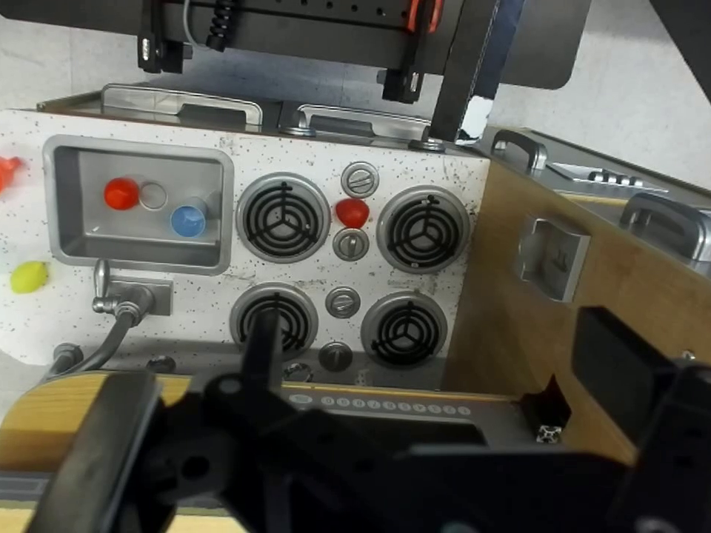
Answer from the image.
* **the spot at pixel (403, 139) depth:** 31.4 in
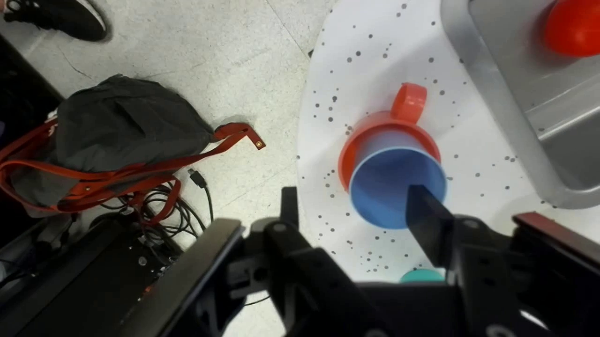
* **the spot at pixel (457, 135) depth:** 9.0 in
